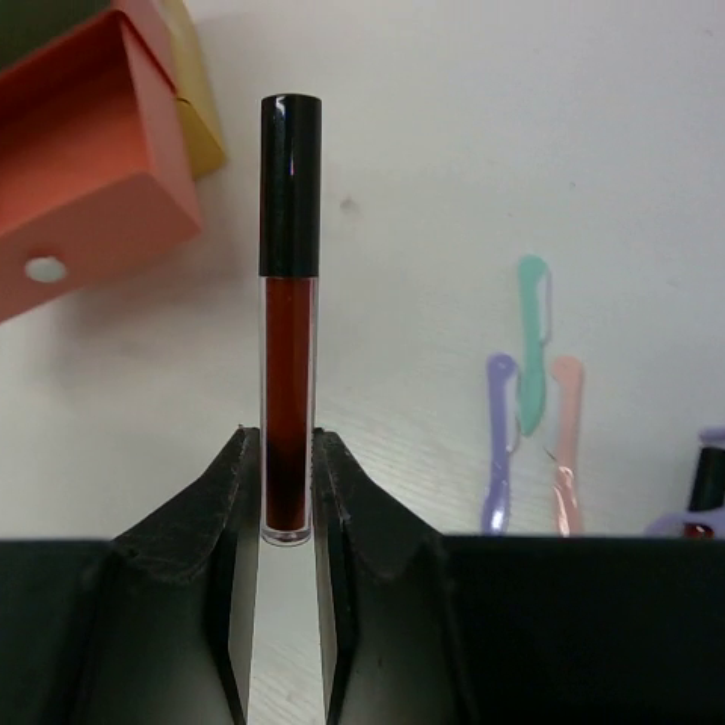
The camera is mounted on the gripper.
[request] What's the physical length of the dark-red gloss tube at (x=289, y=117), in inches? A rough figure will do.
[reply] I'd put the dark-red gloss tube at (x=289, y=117) at 4 inches.
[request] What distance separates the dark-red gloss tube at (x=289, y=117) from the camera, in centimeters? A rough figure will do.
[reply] It's about 12 centimeters away.
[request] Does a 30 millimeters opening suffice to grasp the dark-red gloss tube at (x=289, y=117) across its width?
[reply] Yes
